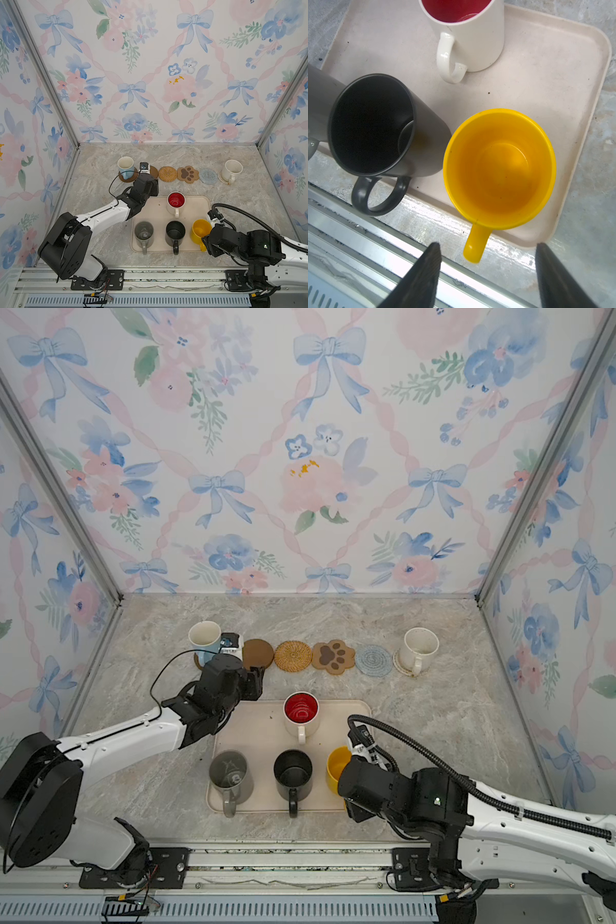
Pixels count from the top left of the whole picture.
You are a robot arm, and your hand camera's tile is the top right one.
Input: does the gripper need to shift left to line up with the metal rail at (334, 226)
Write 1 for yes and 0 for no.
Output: 1
